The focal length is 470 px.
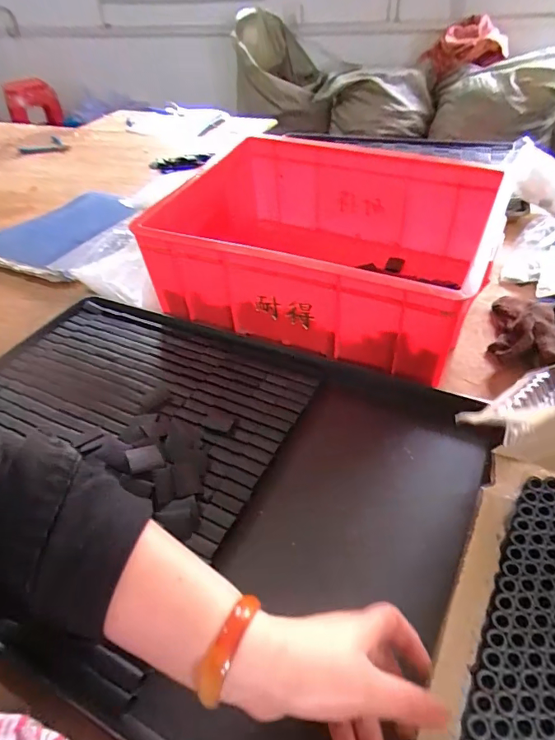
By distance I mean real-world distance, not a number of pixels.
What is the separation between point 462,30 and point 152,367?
262.4 centimetres

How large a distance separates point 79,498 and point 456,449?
0.353 m

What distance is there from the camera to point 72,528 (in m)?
0.295

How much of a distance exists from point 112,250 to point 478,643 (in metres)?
0.719

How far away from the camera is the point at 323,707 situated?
25.8 cm

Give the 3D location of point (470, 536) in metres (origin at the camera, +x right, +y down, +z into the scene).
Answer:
(0.156, 0.134, 0.375)

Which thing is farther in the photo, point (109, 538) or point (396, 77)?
point (396, 77)

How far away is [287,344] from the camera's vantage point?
0.599 m

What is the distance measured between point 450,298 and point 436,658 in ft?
0.971

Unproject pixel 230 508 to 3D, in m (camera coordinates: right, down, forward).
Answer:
(-0.043, 0.129, 0.434)

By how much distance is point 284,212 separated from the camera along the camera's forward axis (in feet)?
2.661

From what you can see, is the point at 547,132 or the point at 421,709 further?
the point at 547,132

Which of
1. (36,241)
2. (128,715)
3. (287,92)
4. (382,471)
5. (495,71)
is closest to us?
(128,715)

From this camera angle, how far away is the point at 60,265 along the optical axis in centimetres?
77.1

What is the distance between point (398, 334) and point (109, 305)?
42.9 cm

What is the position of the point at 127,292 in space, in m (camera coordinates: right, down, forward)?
(-0.235, -0.121, 0.727)

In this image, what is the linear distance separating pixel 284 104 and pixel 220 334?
2.250 metres

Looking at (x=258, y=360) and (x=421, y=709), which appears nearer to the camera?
(x=421, y=709)

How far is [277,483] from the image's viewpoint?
454 millimetres

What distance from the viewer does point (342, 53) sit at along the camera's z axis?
2403mm

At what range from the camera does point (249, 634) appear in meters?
0.271

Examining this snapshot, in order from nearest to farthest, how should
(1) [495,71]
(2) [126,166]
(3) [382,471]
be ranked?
(3) [382,471], (2) [126,166], (1) [495,71]

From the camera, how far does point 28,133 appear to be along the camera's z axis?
147.6 centimetres
